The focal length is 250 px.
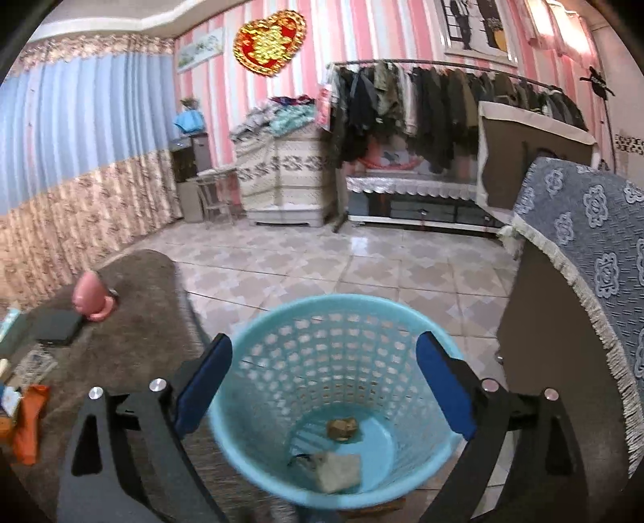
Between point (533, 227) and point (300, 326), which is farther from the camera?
point (533, 227)

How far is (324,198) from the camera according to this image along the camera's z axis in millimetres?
1969

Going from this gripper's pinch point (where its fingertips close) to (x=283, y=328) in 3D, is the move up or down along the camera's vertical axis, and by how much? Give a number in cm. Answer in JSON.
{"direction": "down", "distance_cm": 4.4}

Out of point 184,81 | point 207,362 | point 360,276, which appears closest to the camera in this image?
point 207,362

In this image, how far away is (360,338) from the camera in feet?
1.072

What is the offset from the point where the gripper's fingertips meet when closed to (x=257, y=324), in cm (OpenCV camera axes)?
(-7.6, 3.3, 14.4)

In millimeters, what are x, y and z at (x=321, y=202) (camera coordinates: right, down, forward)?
(-11, -496, 1947)

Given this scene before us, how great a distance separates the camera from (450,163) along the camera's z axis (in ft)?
4.801

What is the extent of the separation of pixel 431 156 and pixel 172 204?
280.2 centimetres

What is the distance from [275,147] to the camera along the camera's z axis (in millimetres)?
1764

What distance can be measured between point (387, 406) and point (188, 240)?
2228mm

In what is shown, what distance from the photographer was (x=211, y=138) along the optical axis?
2.403m

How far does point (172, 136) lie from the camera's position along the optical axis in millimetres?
2311

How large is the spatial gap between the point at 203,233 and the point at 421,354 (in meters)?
2.466

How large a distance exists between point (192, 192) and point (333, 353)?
8.951ft

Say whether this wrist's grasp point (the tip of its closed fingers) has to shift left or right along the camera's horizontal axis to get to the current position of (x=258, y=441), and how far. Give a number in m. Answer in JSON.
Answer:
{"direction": "left", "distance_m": 0.073}

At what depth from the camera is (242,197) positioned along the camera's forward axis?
2.082 metres

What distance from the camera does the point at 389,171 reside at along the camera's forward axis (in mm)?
1918

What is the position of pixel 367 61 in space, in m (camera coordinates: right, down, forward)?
(0.350, -1.582, 1.429)

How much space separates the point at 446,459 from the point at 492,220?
1.959 m

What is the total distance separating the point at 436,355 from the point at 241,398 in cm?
22.4

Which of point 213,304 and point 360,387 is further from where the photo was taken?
point 213,304

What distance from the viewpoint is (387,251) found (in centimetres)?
155.3

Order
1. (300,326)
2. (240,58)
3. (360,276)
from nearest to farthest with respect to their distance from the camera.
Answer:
(300,326) < (360,276) < (240,58)

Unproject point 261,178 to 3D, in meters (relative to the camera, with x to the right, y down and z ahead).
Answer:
(-0.502, -0.706, 1.917)

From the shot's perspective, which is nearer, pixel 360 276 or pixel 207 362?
pixel 207 362

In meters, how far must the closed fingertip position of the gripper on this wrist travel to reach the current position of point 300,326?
0.191
